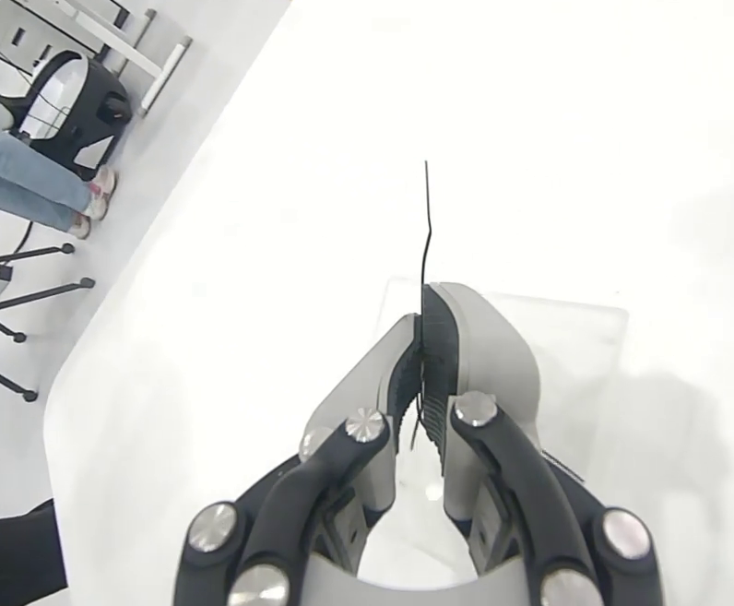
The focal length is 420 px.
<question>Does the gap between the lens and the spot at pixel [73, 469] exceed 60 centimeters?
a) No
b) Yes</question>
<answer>a) No</answer>
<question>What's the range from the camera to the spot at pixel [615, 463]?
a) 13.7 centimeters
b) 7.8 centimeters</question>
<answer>a) 13.7 centimeters</answer>
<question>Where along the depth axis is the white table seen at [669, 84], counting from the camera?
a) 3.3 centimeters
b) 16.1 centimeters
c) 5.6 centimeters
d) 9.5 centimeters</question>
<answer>b) 16.1 centimeters</answer>
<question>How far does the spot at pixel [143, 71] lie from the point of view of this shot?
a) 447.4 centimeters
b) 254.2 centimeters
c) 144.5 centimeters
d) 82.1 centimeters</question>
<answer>b) 254.2 centimeters</answer>
